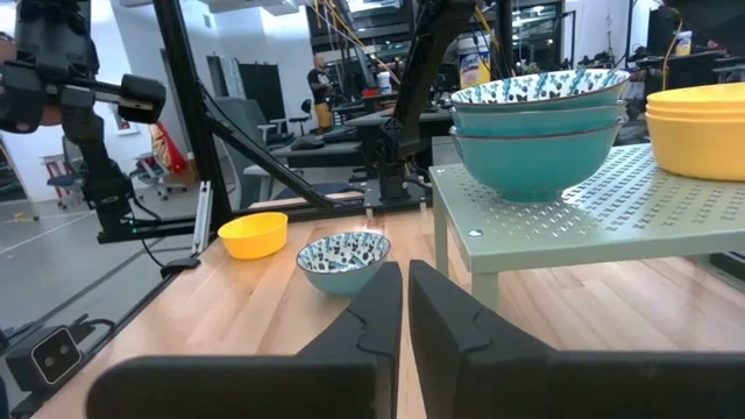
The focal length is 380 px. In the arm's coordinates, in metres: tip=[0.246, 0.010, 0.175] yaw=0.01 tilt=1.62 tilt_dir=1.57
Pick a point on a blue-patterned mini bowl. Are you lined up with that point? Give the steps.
Blue-patterned mini bowl: pixel (516, 123)
Going straight down, the gripper lands: below the picture
Gap right in the picture: about 0.083 m
Gap up in the picture: about 0.140 m
Picture right, in the arm's axes = (cos(yaw), sin(yaw)) = (cos(0.01), sin(0.01)) = (1.000, 0.010)
Picture up, in the arm's axes = (-sin(yaw), cos(yaw)) = (-0.010, 1.000)
Move = gap right * picture right + gap up * picture up = 0.083 * (1.000, 0.010) + 0.140 * (-0.010, 1.000) = (0.082, 0.141) m
Target = tip + move = (0.246, 0.010) + (0.082, 0.141) = (0.328, 0.151) m
Distance to move = sqrt(0.082^2 + 0.141^2) = 0.163 m
Lined up (within 0.02 m)? 0.163 >= 0.02, so no
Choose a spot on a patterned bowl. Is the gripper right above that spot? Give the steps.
Patterned bowl: pixel (340, 261)
Going straight down, the gripper lands: below the picture
Gap right in the picture: about -0.070 m
Gap up in the picture: about 0.379 m
Picture right, in the arm's axes = (cos(yaw), sin(yaw)) = (cos(0.01), sin(0.01)) = (1.000, 0.010)
Picture up, in the arm's axes = (-sin(yaw), cos(yaw)) = (-0.010, 1.000)
Move = gap right * picture right + gap up * picture up = -0.070 * (1.000, 0.010) + 0.379 * (-0.010, 1.000) = (-0.074, 0.378) m
Target = tip + move = (0.246, 0.010) + (-0.074, 0.378) = (0.172, 0.388) m
Distance to move = sqrt((-0.074)^2 + 0.378^2) = 0.385 m
Lined up (within 0.02 m)? 0.385 >= 0.02, so no
